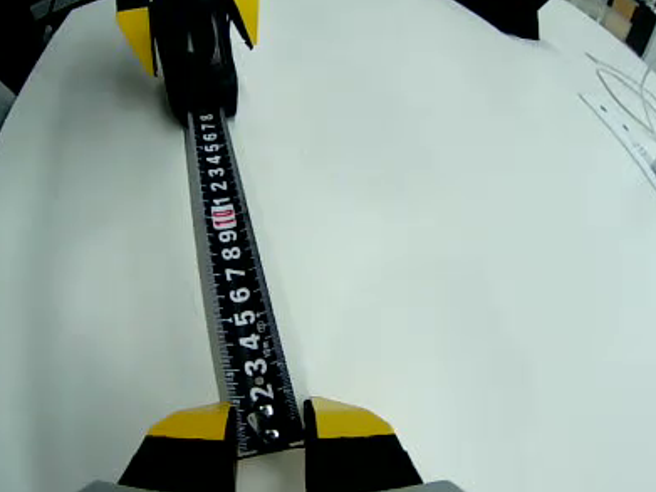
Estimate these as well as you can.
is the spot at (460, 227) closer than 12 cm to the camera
no
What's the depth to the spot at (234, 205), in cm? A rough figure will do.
16 cm
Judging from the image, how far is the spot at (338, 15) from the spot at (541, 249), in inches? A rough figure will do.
12 in
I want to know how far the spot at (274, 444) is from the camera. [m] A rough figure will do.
0.11 m
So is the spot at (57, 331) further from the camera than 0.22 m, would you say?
no
